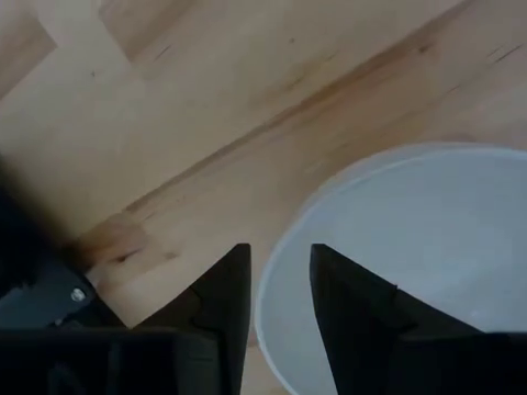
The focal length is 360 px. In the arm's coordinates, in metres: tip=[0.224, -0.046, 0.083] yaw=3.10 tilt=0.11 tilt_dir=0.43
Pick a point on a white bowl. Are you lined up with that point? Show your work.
White bowl: pixel (466, 218)
Where the gripper would land: (286, 167)
Error right in the picture ≈ 0.088 m
Error up in the picture ≈ -0.015 m
Picture right, in the arm's axes = (cos(yaw), sin(yaw)) = (cos(3.10), sin(3.10)) = (-0.999, 0.042)
Picture up, in the arm's axes = (-sin(yaw), cos(yaw)) = (-0.042, -0.999)
Move = error right * picture right + error up * picture up = 0.088 * (-0.999, 0.042) + (-0.015) * (-0.042, -0.999) = (-0.087, 0.019) m
Goal = tip + move = (0.224, -0.046) + (-0.087, 0.019) = (0.137, -0.027) m
Distance to move = sqrt((-0.087)^2 + 0.019^2) = 0.089 m
Lined up (within 0.02 m)? 0.089 >= 0.02, so no
